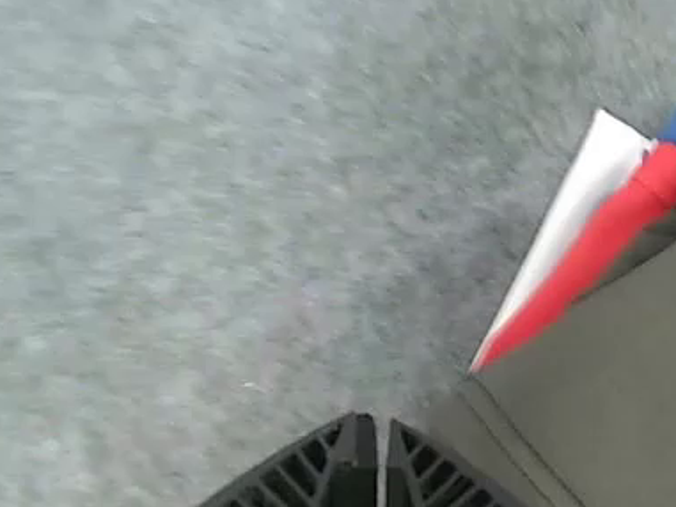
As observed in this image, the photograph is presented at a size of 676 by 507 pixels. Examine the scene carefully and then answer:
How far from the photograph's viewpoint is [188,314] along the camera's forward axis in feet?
1.021

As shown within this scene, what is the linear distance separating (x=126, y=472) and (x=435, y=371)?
12.0 centimetres

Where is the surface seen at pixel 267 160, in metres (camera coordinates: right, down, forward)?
(-0.027, -0.036, 0.322)

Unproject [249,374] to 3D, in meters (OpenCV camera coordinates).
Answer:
(-0.034, 0.046, 0.307)

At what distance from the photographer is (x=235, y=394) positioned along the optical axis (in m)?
0.306

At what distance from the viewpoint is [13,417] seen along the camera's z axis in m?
0.305

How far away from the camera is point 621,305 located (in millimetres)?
238

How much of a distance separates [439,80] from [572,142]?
2.35 inches

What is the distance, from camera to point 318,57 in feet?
1.081

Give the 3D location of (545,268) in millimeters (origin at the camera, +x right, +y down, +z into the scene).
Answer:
(82, 6, 310)

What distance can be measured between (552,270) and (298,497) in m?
0.194

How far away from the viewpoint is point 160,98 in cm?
32.7

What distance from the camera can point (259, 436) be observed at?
0.303 meters

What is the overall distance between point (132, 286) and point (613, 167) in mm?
193

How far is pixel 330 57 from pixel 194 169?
0.231ft

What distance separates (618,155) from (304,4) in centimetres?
14.0

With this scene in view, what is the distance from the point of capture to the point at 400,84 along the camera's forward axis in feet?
1.074

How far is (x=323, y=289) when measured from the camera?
0.312 meters
